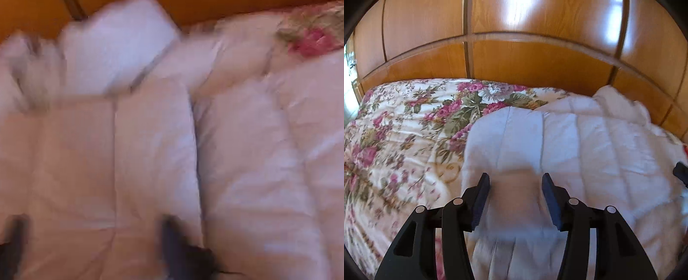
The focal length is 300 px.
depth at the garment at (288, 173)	12.4cm
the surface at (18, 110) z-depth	21.4cm
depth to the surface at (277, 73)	16.0cm
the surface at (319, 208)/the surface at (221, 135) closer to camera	the surface at (319, 208)
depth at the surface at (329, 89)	14.1cm
